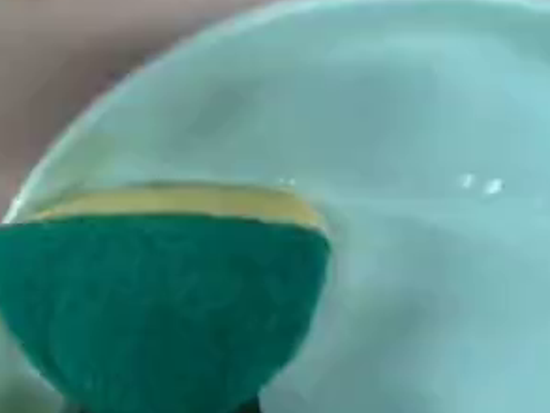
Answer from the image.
Query: Estimate the depth separation of the spot at pixel [389, 290] relative to the spot at pixel [220, 398]. A rough figure will do.
Result: 4 centimetres
Query: Am I right that the pale mint IKEA plate at [505, 306] is closer to the camera than the sponge at [151, 306], or not?
Result: no
Query: How far away from the viewer does the spot at pixel [263, 147] sit? A rough figure will do.
Result: 15 centimetres
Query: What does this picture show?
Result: A blurry close-up shows a green and yellow sponge against a shiny pale mint plate.
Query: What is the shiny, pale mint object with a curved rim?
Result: It is a plate.
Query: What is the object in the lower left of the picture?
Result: It is a scrubbing sponge.
